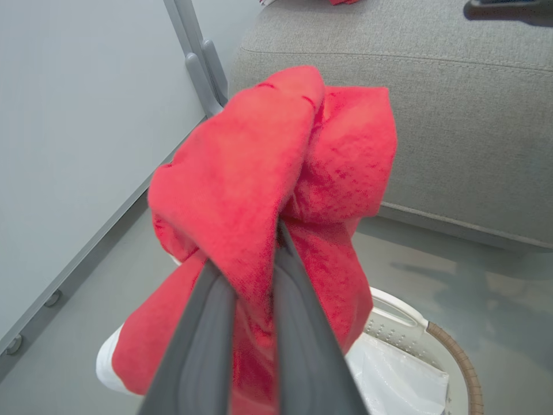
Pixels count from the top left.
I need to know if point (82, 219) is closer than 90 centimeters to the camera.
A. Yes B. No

A

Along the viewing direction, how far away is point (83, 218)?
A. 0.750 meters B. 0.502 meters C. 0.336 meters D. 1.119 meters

B

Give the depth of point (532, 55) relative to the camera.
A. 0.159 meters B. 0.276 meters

B

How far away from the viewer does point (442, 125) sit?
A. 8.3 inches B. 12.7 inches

B

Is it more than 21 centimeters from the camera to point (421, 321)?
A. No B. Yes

B

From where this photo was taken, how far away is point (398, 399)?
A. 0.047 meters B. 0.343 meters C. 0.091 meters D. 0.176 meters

B

